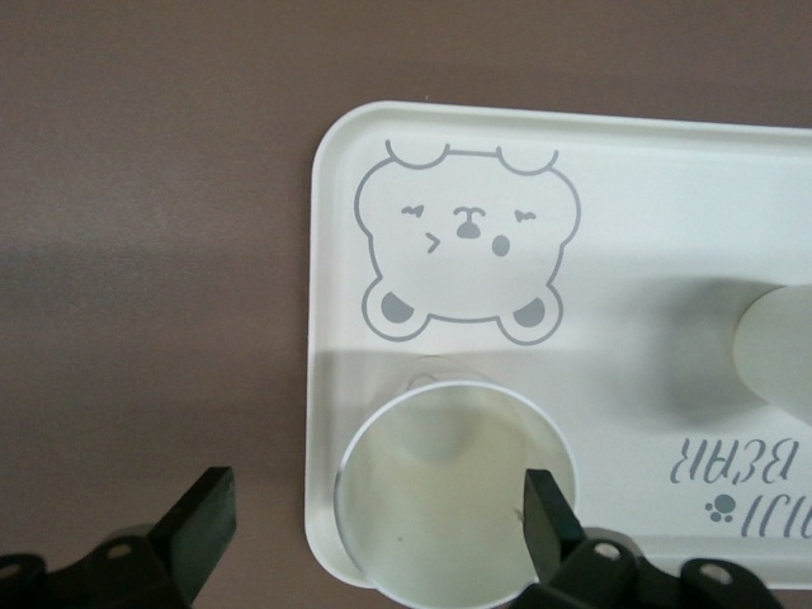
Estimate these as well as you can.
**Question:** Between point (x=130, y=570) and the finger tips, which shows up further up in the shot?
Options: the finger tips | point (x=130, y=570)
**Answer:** the finger tips

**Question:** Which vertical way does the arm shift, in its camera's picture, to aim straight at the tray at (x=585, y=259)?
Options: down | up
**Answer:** up

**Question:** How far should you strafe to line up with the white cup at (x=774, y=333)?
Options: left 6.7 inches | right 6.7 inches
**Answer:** right 6.7 inches

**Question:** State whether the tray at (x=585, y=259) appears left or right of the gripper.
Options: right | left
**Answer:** right

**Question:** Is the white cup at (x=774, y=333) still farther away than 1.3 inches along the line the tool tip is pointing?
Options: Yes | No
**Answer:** Yes

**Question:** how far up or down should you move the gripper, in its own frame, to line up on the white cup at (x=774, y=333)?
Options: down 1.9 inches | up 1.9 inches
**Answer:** up 1.9 inches

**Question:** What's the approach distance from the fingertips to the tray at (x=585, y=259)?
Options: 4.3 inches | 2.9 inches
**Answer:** 2.9 inches

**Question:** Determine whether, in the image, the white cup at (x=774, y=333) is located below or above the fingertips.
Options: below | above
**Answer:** above

